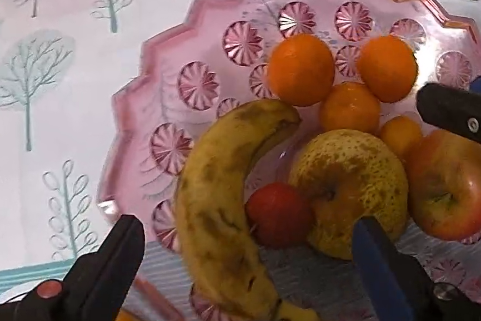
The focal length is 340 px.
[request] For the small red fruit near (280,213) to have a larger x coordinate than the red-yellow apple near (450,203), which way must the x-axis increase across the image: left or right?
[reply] left
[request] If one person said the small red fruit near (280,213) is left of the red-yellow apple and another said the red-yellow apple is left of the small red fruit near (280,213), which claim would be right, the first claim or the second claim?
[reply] the first claim
